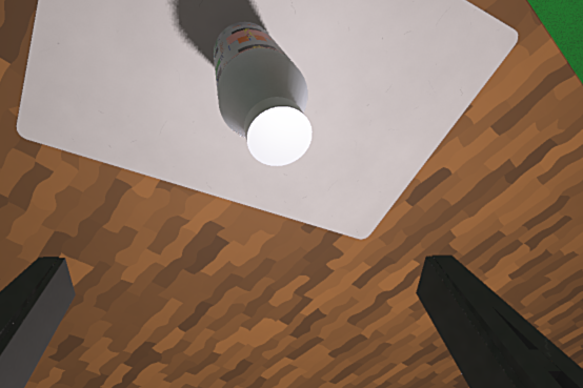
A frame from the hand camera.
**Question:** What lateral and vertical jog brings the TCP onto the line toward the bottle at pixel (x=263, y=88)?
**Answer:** 0.009m right; 0.015m up

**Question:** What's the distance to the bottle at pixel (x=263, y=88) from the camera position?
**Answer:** 0.174m

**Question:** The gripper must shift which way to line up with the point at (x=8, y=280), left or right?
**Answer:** left

